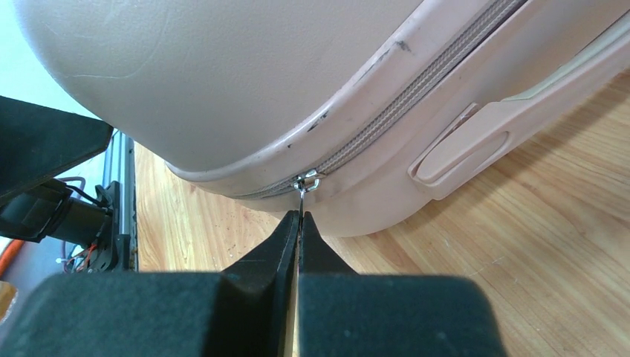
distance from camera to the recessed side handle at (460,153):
15 cm
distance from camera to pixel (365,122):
12 cm
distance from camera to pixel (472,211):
20 cm
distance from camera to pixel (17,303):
56 cm
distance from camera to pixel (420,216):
22 cm
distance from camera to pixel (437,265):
20 cm
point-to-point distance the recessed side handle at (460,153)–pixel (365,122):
6 cm
